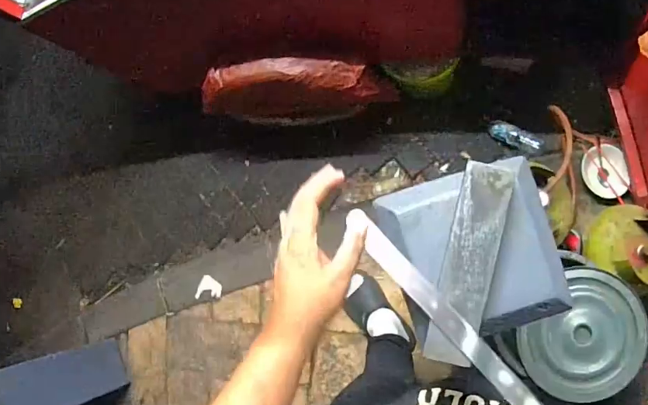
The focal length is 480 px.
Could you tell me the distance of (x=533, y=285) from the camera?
44.2cm

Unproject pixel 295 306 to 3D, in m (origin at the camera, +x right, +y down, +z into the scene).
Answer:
(-0.027, 0.092, 0.425)

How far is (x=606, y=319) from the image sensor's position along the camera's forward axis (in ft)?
3.002

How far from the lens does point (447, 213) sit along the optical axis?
18.55 inches

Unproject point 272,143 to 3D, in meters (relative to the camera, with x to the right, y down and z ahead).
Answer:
(-0.188, -0.217, 1.725)

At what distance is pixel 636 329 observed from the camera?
0.875m

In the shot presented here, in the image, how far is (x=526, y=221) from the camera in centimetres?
45.4

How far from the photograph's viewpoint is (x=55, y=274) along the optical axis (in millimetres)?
1986

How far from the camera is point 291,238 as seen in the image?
44.9cm

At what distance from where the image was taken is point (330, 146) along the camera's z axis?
1.681 meters

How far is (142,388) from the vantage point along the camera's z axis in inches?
58.23

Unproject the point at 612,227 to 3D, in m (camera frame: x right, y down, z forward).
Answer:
(0.723, 0.034, 1.059)
